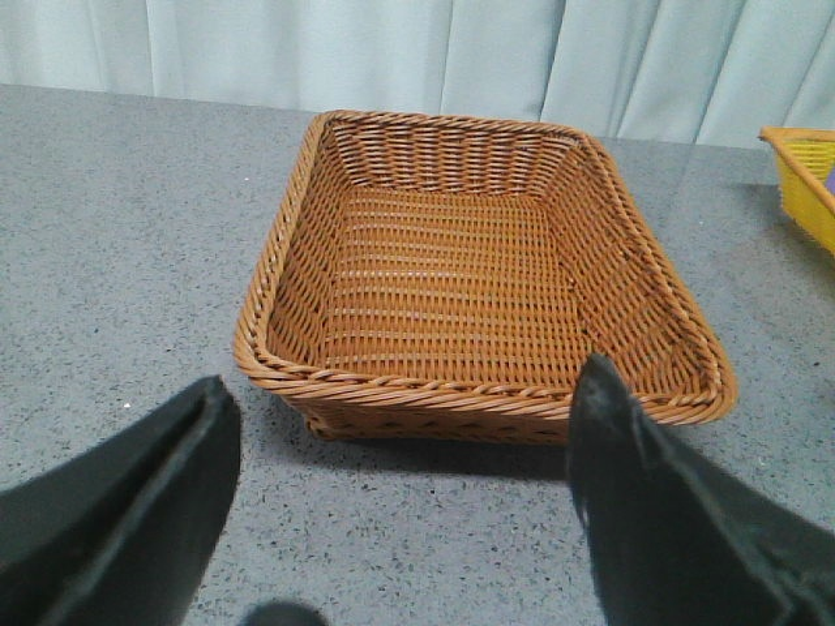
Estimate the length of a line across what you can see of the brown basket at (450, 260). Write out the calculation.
Physical size ≈ 24.4 cm
Edges: (255, 272), (680, 282)
Size in the image = √((680 − 255)² + (282 − 272)²) = 425 px
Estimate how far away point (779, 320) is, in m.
0.48
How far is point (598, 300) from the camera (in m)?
0.43
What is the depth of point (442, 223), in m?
0.53
